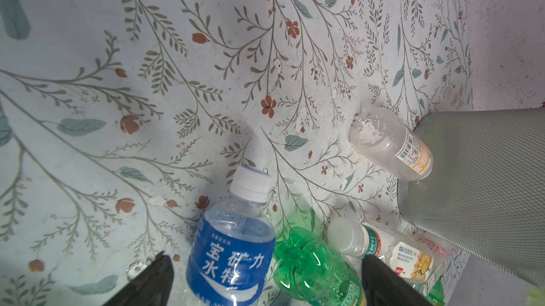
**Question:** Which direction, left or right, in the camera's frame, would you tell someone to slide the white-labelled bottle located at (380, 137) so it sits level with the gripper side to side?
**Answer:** left

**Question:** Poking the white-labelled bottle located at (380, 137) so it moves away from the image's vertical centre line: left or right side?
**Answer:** left

